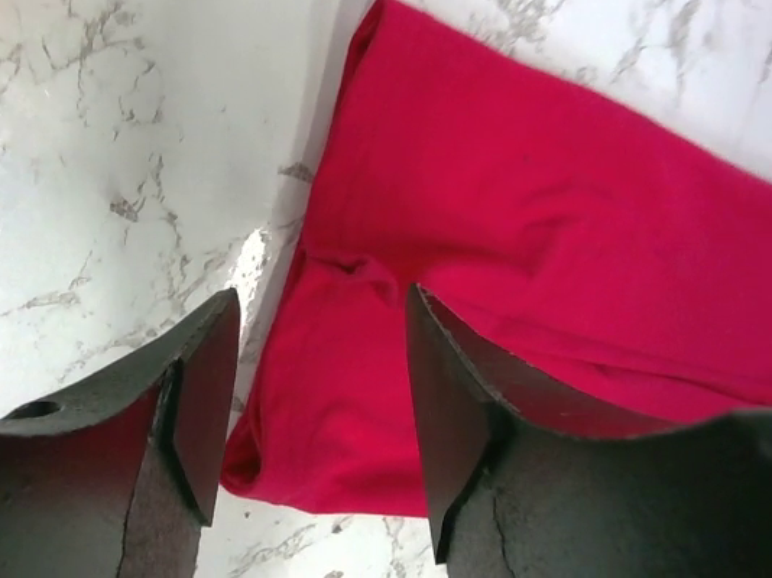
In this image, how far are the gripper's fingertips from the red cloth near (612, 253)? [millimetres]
190 millimetres

